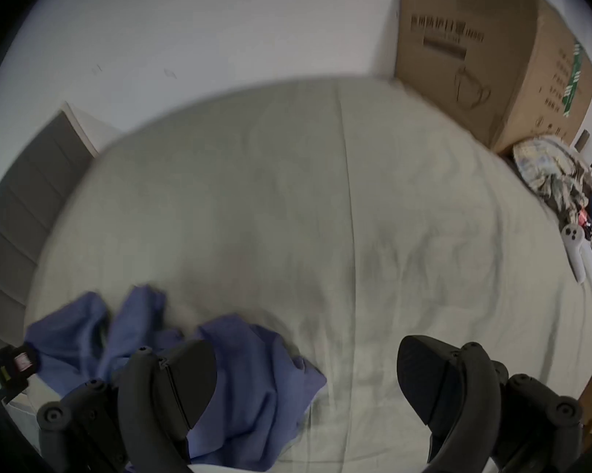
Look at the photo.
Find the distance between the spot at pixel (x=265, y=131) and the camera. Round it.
39 cm

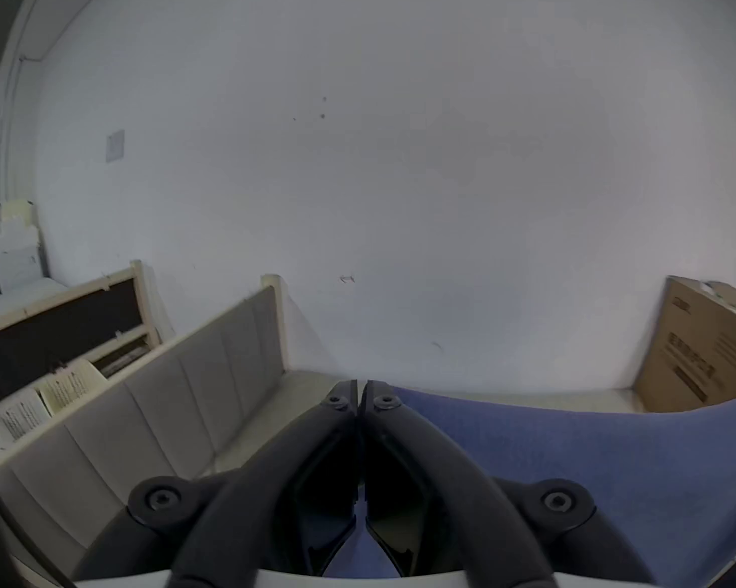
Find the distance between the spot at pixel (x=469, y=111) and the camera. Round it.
71 cm

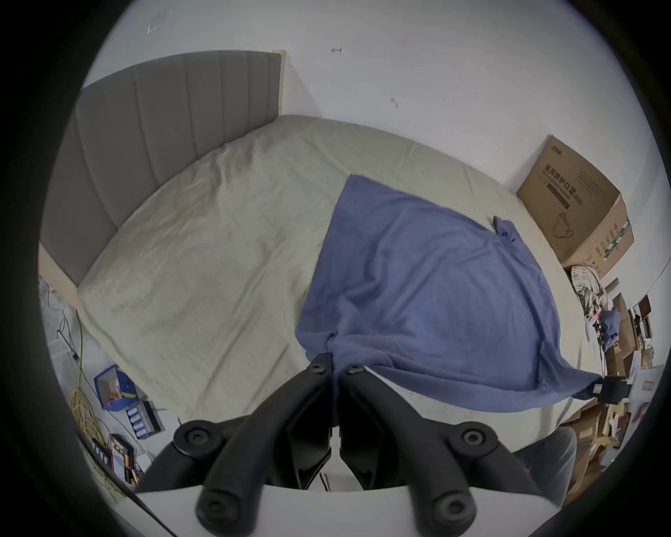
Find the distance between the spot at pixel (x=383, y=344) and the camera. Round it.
22 cm

